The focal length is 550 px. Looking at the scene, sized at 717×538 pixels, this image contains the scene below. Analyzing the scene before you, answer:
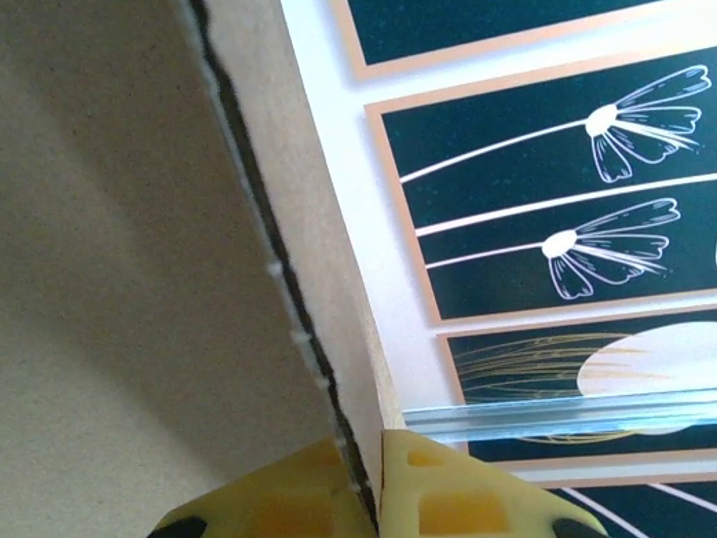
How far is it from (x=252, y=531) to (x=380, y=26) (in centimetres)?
35.7

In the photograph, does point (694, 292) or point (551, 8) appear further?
point (694, 292)

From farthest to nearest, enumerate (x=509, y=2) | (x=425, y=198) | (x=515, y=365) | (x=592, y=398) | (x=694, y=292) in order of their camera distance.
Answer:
(x=592, y=398) → (x=515, y=365) → (x=694, y=292) → (x=425, y=198) → (x=509, y=2)

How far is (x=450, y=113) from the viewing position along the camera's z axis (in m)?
0.418

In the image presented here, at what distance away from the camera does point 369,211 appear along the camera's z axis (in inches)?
19.86

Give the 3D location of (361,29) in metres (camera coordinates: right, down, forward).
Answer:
(0.002, -0.162, 0.365)

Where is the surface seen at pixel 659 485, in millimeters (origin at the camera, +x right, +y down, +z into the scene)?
(417, 299, 747)

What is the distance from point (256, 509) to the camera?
0.229ft

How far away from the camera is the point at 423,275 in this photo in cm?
58.2

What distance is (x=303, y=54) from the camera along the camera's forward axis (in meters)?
0.379

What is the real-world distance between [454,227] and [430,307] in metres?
0.139

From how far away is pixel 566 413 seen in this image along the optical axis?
81.8 cm

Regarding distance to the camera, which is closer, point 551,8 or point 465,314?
point 551,8

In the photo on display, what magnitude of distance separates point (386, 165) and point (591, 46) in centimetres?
17.7

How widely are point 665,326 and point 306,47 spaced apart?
0.536 meters

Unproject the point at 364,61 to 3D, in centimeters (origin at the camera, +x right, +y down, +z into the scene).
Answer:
(0.4, -14.8, 38.4)

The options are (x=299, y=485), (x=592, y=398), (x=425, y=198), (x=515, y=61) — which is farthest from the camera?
(x=592, y=398)

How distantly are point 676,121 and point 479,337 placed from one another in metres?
0.346

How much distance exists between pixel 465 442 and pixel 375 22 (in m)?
0.670

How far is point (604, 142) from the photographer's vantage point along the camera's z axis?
434 mm

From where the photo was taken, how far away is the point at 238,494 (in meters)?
0.071

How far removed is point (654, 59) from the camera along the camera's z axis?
37.5 centimetres

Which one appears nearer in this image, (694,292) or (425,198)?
(425,198)
